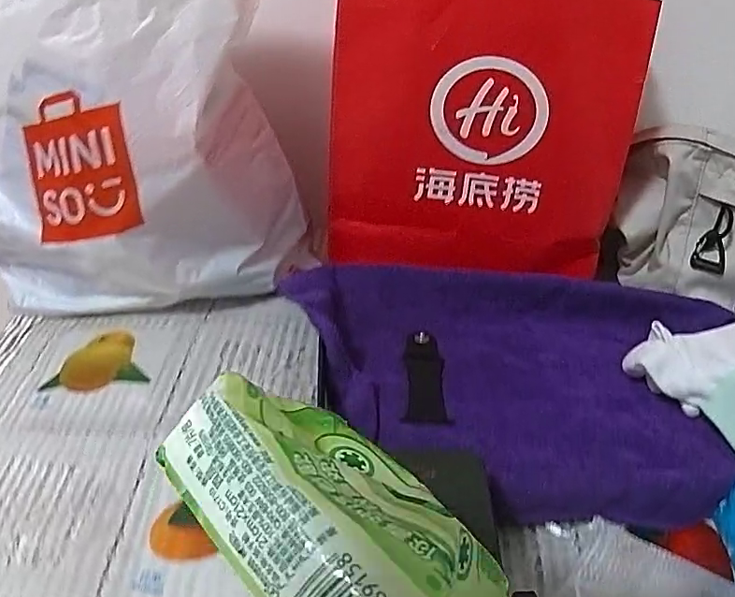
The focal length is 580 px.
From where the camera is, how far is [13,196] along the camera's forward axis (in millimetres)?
364

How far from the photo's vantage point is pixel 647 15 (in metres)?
0.36

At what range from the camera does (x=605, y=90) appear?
1.273 feet

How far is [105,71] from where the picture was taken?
0.31 meters

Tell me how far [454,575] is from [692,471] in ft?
0.81

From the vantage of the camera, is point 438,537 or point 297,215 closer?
point 438,537

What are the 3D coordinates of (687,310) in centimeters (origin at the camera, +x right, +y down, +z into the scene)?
(27.0, -0.3, 43.9)

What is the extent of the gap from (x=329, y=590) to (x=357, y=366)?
0.955 feet

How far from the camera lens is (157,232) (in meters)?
0.37

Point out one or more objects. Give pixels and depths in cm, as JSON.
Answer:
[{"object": "purple fleece bag", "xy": [533, 394], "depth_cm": 36.6}, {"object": "red paper bag", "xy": [489, 111], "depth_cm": 40.4}, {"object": "white Miniso bag", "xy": [116, 122], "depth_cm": 32.4}, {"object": "fruit-print tablecloth", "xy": [67, 559], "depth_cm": 24.7}, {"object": "green tissue pack", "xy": [339, 549], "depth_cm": 8.4}]

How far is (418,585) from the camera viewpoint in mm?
84

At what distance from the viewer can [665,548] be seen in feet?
0.87

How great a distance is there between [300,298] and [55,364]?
189 mm

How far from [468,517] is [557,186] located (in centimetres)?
30.1

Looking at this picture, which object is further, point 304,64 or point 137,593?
point 304,64

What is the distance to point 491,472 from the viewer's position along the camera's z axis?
0.867ft

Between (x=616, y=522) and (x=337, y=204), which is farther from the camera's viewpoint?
(x=337, y=204)

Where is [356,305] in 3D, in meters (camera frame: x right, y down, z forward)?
(-0.008, 0.005, 0.416)
